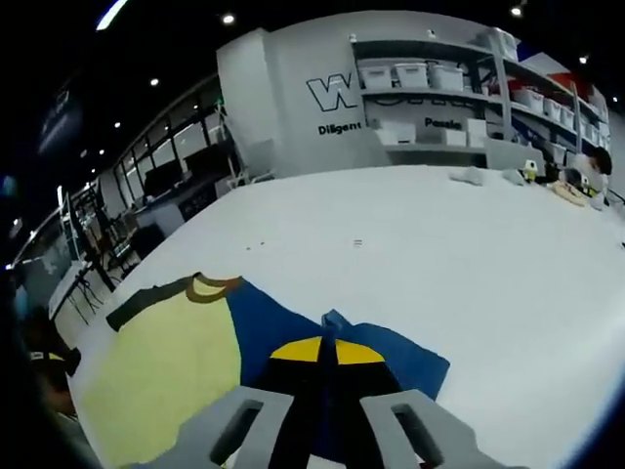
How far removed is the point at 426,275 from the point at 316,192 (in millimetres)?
476

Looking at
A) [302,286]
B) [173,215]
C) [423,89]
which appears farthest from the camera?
[173,215]

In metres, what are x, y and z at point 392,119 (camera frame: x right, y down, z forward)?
(0.791, -1.458, 1.989)

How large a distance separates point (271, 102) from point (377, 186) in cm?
204.1

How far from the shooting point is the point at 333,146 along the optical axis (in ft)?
7.583

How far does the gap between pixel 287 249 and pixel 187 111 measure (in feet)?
13.476

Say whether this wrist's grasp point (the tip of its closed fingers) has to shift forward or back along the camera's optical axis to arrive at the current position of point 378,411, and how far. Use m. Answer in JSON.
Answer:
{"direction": "back", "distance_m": 0.079}

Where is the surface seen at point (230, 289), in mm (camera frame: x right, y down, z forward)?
(-153, 74, 310)

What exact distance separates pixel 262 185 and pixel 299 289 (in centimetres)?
78.4

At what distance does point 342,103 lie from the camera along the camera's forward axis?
1998 millimetres

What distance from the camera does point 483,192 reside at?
1.543 ft

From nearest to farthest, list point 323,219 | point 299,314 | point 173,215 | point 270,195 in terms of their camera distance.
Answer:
1. point 299,314
2. point 323,219
3. point 270,195
4. point 173,215

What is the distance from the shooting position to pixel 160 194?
2.028 m

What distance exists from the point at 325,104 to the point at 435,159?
4.722 ft

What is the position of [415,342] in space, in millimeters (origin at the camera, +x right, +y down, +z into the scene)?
(98, 104, 187)

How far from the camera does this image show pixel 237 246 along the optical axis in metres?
0.442

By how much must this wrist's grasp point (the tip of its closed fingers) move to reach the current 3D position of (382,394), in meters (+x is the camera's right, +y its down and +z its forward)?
(0.010, -0.002, -0.070)

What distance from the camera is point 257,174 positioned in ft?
7.042

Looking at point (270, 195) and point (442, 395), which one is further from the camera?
point (270, 195)

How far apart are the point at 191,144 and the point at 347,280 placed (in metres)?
4.129

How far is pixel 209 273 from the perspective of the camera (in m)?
0.371

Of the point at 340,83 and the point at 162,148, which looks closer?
the point at 340,83

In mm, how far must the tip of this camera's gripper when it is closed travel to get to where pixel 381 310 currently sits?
125

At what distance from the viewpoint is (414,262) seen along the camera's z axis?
0.968 feet

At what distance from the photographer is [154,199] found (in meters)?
1.932

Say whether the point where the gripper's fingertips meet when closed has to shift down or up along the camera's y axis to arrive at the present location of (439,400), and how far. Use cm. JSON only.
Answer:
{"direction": "down", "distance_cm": 8.6}

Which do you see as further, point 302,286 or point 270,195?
point 270,195
